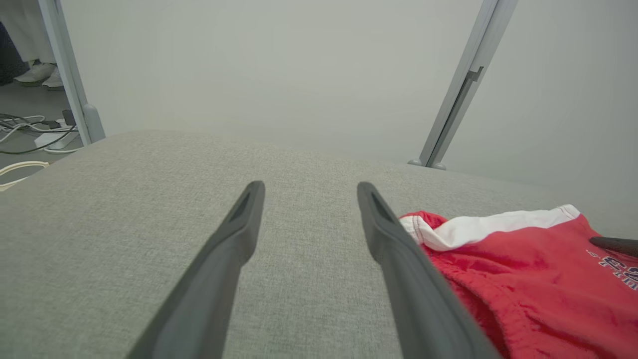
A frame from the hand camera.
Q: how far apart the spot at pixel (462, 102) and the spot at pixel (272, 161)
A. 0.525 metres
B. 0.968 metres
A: A
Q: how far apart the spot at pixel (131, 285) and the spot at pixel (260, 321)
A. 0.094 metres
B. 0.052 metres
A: A
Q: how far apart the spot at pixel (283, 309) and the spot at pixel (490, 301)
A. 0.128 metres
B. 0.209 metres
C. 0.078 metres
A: A
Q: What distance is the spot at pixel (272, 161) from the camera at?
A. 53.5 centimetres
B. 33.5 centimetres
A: B
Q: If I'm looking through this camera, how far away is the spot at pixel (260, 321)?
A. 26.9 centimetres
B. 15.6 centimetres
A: B
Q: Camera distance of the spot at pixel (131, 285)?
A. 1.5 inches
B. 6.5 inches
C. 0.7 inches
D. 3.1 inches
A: B
